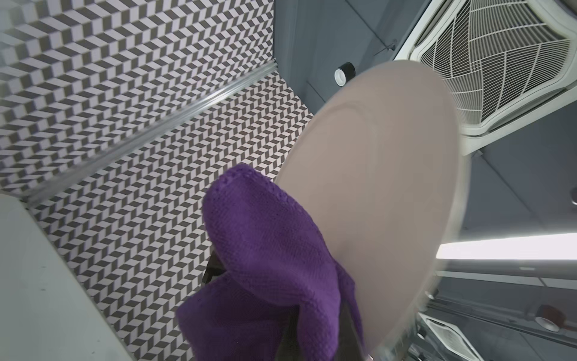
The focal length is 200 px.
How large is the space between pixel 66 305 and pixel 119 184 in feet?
1.077

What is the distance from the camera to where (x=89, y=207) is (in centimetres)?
63.3

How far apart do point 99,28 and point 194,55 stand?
23.2cm

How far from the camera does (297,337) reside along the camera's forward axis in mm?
67

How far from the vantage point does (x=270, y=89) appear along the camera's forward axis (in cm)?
84.9

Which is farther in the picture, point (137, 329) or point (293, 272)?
point (137, 329)

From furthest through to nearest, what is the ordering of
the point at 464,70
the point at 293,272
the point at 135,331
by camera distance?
the point at 464,70 > the point at 135,331 > the point at 293,272

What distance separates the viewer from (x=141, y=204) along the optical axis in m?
0.664

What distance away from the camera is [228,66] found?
756 mm

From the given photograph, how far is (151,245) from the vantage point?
63.8cm

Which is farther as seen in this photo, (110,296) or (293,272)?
(110,296)

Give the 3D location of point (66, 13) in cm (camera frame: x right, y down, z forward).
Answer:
(-45.1, -31.6, 39.8)

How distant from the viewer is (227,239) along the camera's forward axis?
0.254 ft

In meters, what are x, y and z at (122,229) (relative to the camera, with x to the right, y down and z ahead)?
(-0.544, 0.134, 0.633)

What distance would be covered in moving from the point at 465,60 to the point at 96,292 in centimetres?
156.2

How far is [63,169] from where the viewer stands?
0.614 m

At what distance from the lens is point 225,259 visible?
3.06 inches

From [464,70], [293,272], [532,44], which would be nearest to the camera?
[293,272]

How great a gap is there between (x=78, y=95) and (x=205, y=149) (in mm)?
334

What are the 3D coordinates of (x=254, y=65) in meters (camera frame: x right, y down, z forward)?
(-0.167, -0.460, 0.832)

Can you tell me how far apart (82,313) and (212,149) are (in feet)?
1.798

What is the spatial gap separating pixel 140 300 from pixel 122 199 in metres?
0.302

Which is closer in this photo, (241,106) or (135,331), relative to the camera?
(135,331)
